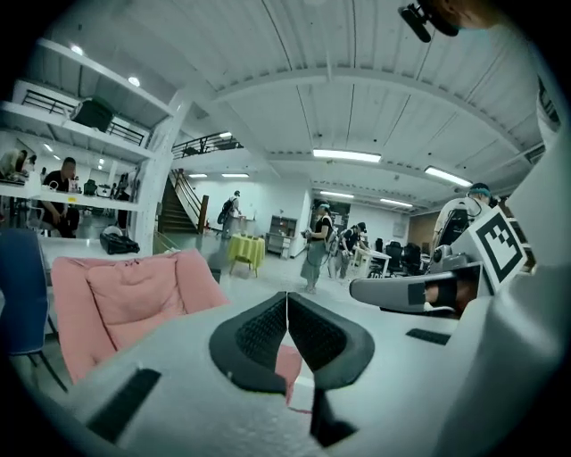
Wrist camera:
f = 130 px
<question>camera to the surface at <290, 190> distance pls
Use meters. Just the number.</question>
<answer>4.334</answer>
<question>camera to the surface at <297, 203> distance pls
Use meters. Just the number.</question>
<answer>4.257</answer>
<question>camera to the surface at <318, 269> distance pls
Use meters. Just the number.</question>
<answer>2.143</answer>
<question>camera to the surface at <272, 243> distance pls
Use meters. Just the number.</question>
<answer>4.289</answer>
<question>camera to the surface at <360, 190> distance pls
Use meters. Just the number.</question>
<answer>4.309</answer>
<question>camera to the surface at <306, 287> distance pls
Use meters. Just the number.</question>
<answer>2.390</answer>
